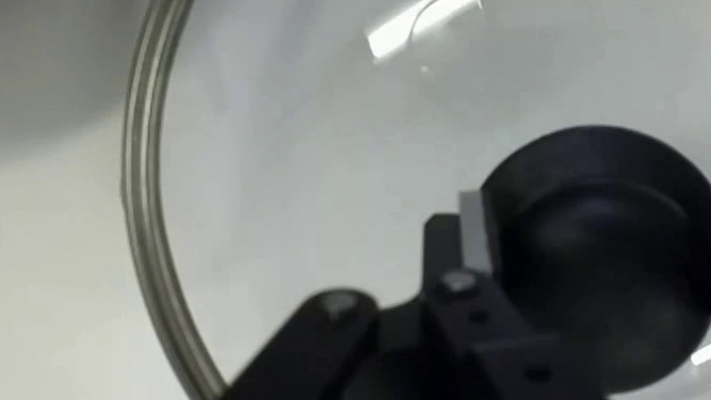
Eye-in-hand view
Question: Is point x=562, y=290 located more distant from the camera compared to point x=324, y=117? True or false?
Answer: False.

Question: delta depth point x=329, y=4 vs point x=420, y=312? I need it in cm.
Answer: The front-to-back separation from point x=420, y=312 back to point x=329, y=4 is 12.4 centimeters.

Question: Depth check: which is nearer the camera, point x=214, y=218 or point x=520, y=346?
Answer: Of point x=214, y=218 and point x=520, y=346, the one in front from the camera's view is point x=520, y=346.

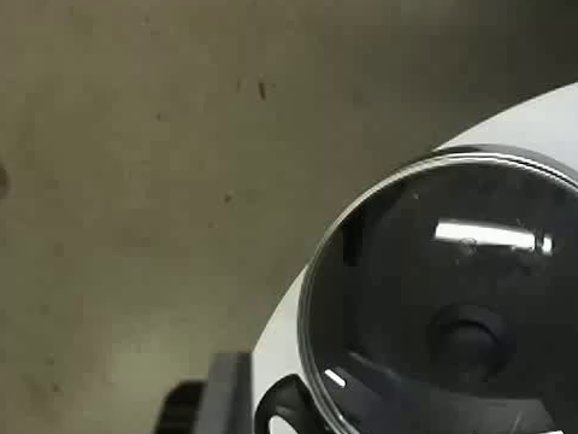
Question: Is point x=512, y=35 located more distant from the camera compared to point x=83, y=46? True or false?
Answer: False.

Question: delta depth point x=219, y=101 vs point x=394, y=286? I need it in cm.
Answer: The front-to-back separation from point x=394, y=286 back to point x=219, y=101 is 99.2 centimeters.

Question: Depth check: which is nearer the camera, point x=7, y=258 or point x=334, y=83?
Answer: Of point x=7, y=258 and point x=334, y=83, the one in front from the camera's view is point x=334, y=83.

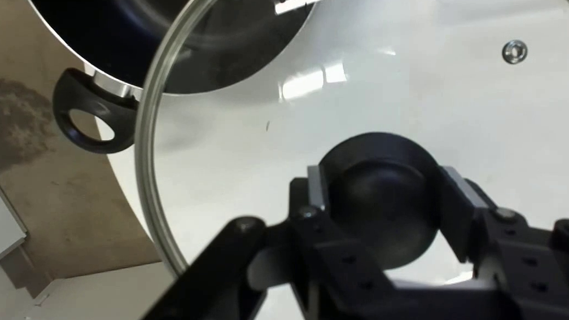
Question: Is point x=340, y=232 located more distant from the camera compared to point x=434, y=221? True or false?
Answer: False.

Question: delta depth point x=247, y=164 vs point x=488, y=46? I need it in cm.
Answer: The front-to-back separation from point x=488, y=46 back to point x=247, y=164 is 10.2 centimeters.

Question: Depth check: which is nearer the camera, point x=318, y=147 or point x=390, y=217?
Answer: Of point x=318, y=147 and point x=390, y=217, the one in front from the camera's view is point x=390, y=217.

